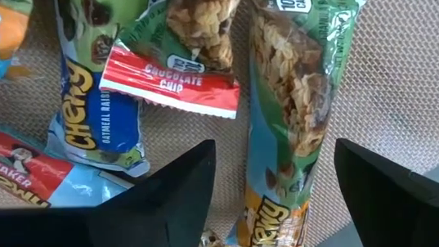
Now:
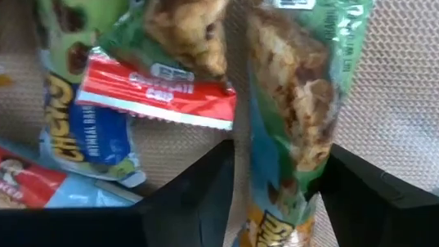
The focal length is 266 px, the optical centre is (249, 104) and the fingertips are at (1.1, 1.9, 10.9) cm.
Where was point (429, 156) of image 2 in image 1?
[408, 149]
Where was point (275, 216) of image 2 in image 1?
[272, 200]
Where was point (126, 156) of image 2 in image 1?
[134, 145]
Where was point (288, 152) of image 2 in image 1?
[286, 139]
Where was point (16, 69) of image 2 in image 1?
[34, 62]
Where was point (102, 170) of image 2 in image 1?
[111, 158]
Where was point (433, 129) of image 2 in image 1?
[411, 124]
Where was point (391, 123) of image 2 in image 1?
[375, 117]
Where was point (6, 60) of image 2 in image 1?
[28, 53]
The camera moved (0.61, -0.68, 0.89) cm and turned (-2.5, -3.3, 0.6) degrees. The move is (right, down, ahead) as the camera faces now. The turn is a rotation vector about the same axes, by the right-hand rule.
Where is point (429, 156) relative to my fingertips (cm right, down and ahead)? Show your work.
Same point in image 1: (408, 149)
Lens distortion: small
With the camera's turn undone = (408, 149) rotated by (2.5, 3.3, -0.6) degrees = (429, 137)
Disparity in y = 137 - 156 = -19 px
Pixels from centre = 137 - 104 = 33 px
Depth = (focal length * move down - pixels from centre * move ahead) / disparity = (266 * (-0.68) - 33 * 0.89) / (-19) = (-180.88 - 29.37) / (-19) = -210.25 / (-19) = 11.1 cm
Right of the camera = (x - centre x) * depth / focal length = (429 - 249) * 11.1 / 266 = 7.5 cm
Down from the camera = (y - centre y) * depth / focal length = (156 - 104) * 11.1 / 266 = 2.2 cm
From the fingertips = (right, down, depth) - fingertips = (7.5, 2.2, 11.1) - (1.1, 1.9, 10.9) = (6.4, 0.3, 0.2) cm
Is that point where the fingertips would close? no
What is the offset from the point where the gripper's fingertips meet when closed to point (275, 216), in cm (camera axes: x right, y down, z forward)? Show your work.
Same point in image 1: (272, 200)
Lens distortion: small
With the camera's turn undone = (272, 200) rotated by (2.5, 3.3, -0.6) degrees = (288, 187)
Disparity in y = 187 - 216 = -29 px
Pixels from centre = 187 - 104 = 83 px
Depth = (focal length * move down - pixels from centre * move ahead) / disparity = (266 * (-0.68) - 83 * 0.89) / (-29) = (-180.88 - 73.87) / (-29) = -254.75 / (-29) = 8.8 cm
Right of the camera = (x - centre x) * depth / focal length = (275 - 249) * 8.8 / 266 = 0.9 cm
Down from the camera = (y - centre y) * depth / focal length = (216 - 104) * 8.8 / 266 = 3.7 cm
From the fingertips = (right, down, depth) - fingertips = (0.9, 3.7, 8.8) - (1.1, 1.9, 10.9) = (-0.2, 1.8, -2.1) cm
Is that point where the fingertips would close? maybe
